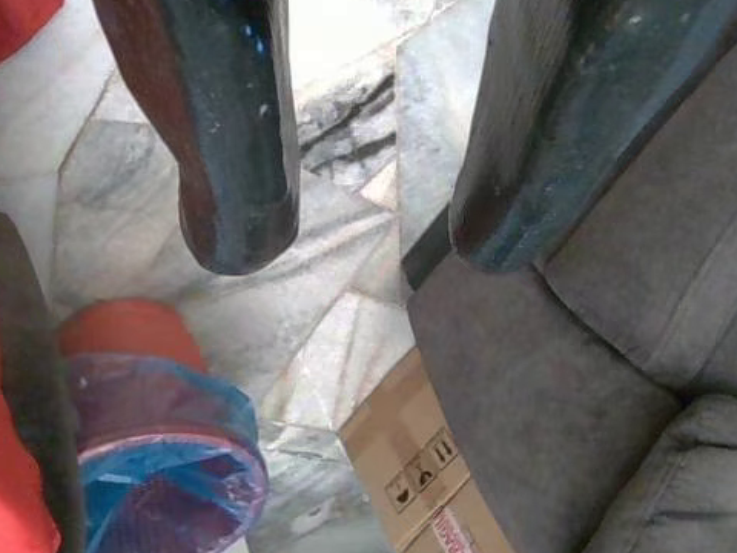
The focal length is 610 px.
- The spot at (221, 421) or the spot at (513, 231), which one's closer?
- The spot at (513, 231)
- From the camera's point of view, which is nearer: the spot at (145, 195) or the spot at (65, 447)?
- The spot at (65, 447)
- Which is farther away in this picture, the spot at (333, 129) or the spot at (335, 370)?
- The spot at (335, 370)
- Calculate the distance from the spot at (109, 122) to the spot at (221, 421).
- 34.6 cm
